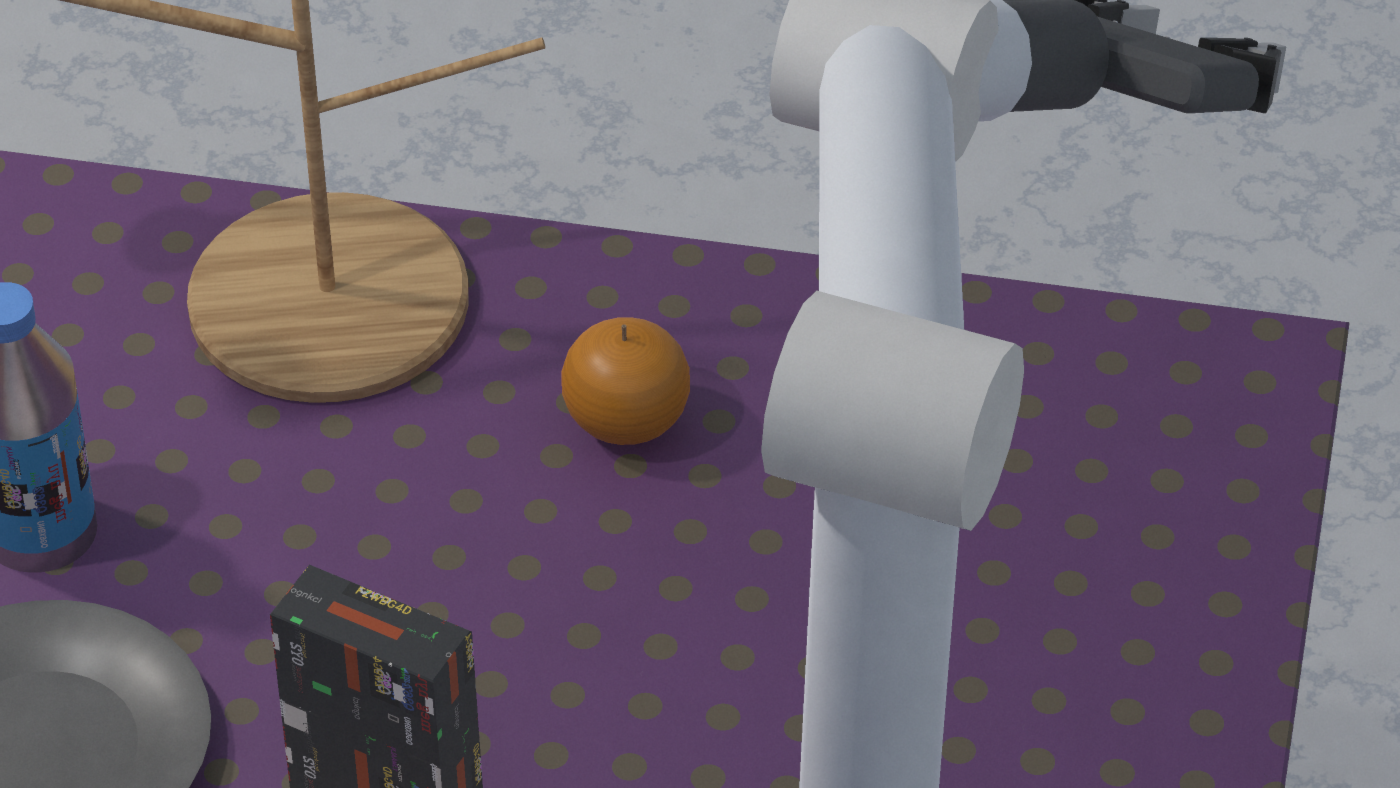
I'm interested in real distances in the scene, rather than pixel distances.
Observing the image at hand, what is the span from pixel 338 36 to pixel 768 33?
13.06 inches

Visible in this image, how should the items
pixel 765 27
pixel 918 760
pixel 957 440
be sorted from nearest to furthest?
pixel 957 440
pixel 918 760
pixel 765 27

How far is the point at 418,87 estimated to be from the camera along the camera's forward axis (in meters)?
3.710

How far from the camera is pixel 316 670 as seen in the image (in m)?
2.282

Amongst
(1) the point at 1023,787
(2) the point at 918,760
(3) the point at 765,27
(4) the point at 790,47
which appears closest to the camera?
(2) the point at 918,760

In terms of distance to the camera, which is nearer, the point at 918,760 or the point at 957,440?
the point at 957,440

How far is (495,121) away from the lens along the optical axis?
12.084 ft

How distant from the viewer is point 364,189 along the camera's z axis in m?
3.634

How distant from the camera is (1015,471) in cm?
256.7

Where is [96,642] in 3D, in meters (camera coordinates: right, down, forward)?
(-0.308, 0.127, 2.477)

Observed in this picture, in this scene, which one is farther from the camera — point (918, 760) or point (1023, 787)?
point (1023, 787)

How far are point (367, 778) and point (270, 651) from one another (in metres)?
0.183

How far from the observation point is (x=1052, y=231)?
141.53 inches

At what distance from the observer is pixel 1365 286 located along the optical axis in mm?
3552

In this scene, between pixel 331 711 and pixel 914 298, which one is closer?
pixel 914 298

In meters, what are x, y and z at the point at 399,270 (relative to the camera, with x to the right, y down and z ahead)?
(-0.164, -0.067, 2.656)

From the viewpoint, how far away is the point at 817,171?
143.37 inches

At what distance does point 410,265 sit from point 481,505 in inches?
6.72

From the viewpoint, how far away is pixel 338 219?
2.684 m

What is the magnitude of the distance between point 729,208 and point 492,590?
113.4cm

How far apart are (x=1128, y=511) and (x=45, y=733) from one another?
0.574 metres

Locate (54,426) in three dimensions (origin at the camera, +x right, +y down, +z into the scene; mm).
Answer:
(-326, 16, 2458)

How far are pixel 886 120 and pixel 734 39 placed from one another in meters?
1.615
